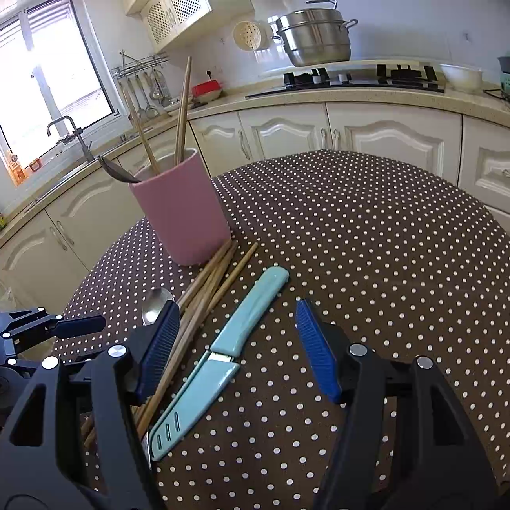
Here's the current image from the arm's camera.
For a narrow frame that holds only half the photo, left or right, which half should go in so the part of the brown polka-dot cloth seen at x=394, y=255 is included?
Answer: Right
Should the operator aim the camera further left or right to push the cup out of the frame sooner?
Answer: Right
